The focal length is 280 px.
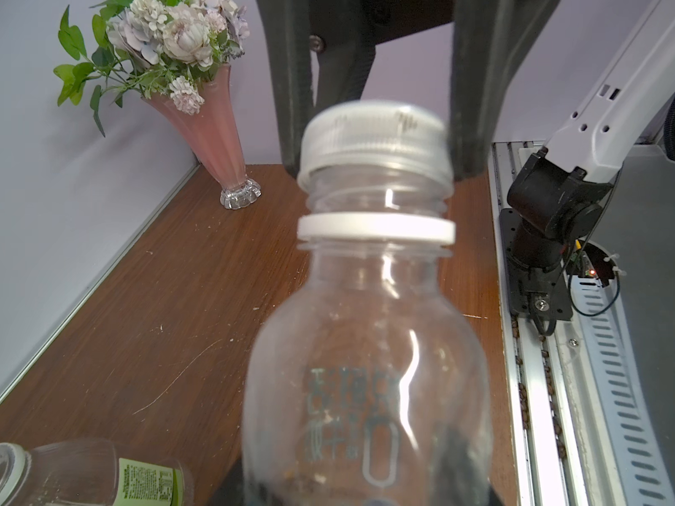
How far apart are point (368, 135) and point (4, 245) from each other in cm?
62.8

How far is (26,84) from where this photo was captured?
0.450 metres

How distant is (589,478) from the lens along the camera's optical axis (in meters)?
0.261

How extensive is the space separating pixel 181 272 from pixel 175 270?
15 millimetres

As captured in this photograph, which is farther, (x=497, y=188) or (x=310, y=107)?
(x=497, y=188)

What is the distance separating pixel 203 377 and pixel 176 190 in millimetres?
499

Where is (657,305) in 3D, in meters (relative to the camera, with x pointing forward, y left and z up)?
(0.357, -0.405, -0.062)

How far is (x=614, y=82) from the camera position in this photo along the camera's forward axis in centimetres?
27.5

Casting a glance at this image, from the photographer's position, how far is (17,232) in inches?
17.37

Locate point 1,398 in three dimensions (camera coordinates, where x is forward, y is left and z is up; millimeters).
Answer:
(411, 512, -206)

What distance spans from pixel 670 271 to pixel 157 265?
0.815 meters

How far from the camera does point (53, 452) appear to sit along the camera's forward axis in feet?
0.632

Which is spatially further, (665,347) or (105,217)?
(105,217)

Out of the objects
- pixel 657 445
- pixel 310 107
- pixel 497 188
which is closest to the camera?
pixel 310 107

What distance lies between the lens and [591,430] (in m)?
0.286

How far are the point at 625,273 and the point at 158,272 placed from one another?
74.8 centimetres

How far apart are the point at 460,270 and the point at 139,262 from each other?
59.6cm

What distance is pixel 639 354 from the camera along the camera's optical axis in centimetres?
32.5

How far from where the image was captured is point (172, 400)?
370 mm

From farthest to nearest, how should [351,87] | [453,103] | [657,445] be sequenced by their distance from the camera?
[657,445] > [351,87] > [453,103]

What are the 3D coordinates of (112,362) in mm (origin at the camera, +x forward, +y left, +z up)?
(423, 346, -158)

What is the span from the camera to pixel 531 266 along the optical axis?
0.394 meters

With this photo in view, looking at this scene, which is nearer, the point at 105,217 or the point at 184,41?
the point at 184,41
